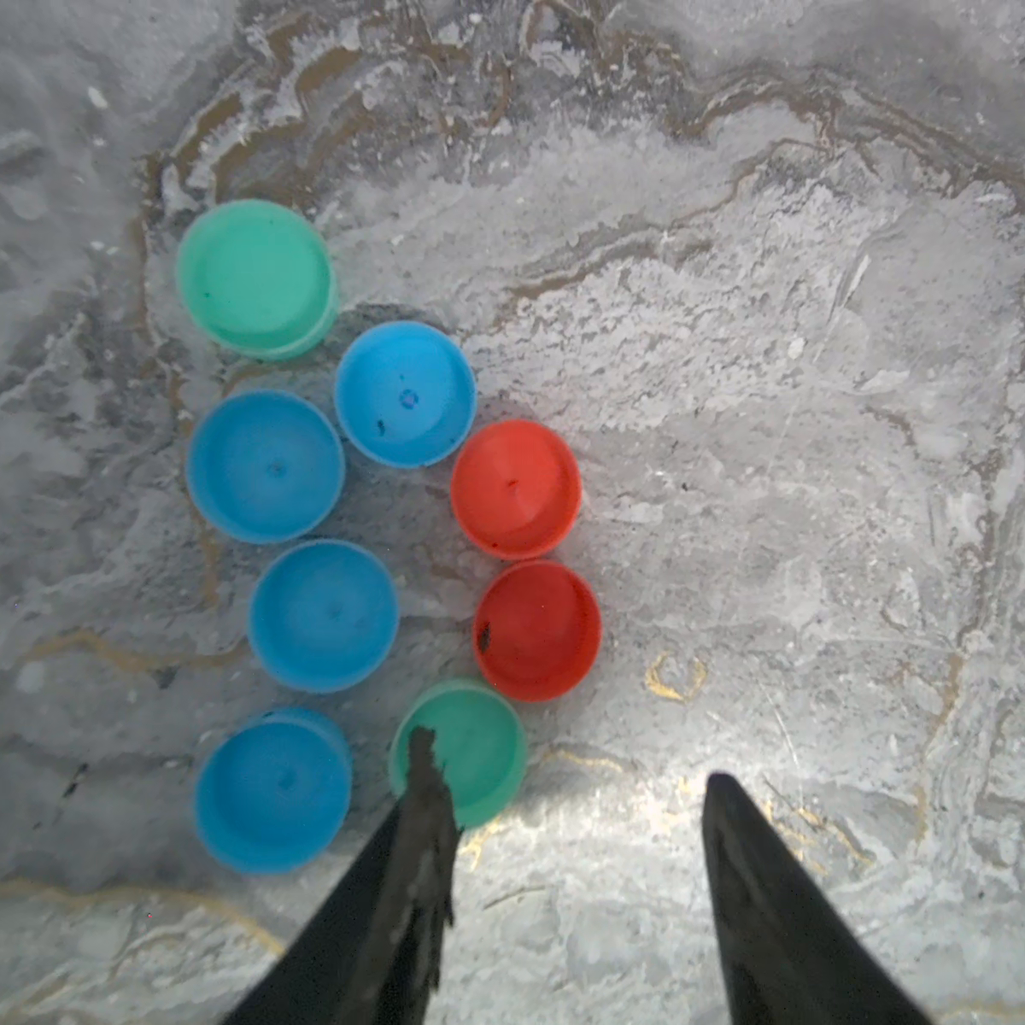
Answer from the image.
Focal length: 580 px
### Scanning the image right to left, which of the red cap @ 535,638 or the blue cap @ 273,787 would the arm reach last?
the blue cap

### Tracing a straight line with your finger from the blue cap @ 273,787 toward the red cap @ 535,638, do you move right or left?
right

